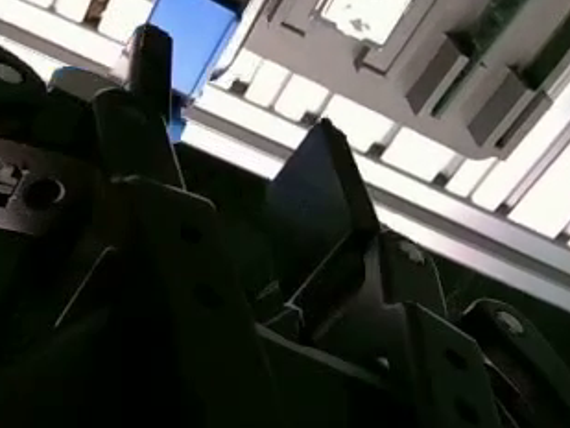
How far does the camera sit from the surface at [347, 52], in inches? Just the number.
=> 13.6
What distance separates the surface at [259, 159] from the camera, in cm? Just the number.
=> 38.9
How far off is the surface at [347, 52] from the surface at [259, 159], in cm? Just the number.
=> 7.7
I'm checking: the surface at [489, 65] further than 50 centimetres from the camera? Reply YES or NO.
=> NO
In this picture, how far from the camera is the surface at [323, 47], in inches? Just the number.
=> 13.6
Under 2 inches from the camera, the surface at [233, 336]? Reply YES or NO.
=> NO
